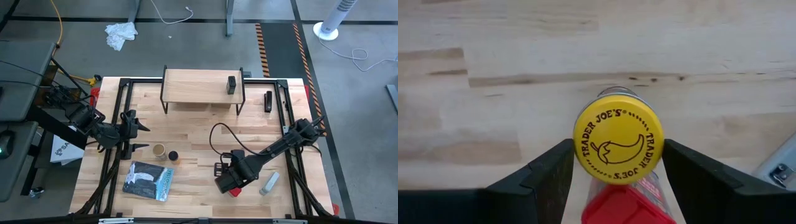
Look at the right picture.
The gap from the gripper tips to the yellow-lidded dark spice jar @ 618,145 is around 0.7 centimeters.
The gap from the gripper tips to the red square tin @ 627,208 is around 5.9 centimeters.
